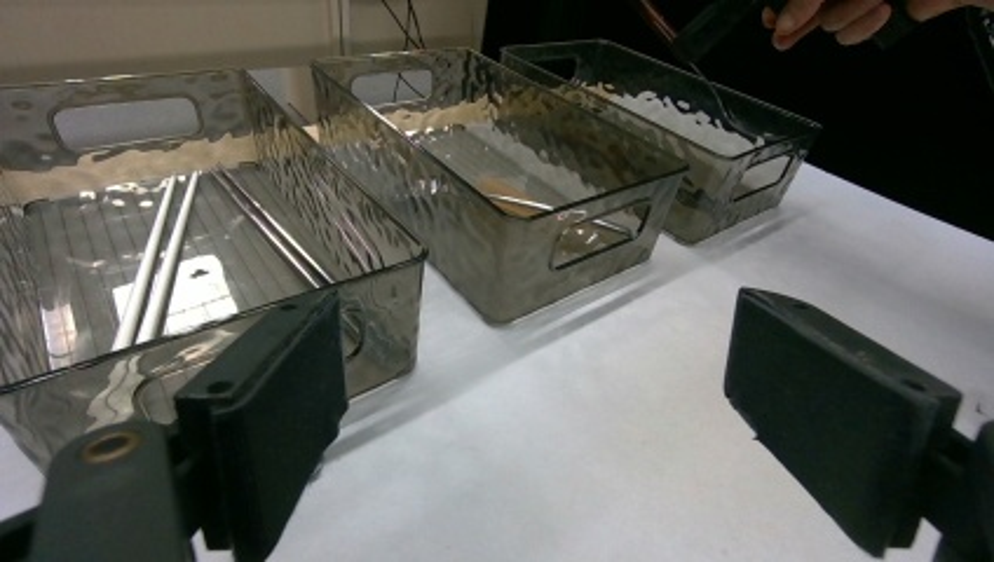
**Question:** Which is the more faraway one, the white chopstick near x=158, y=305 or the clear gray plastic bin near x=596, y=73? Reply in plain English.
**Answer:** The clear gray plastic bin is more distant.

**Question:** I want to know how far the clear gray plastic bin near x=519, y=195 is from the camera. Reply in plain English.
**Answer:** The depth is 42.1 cm.

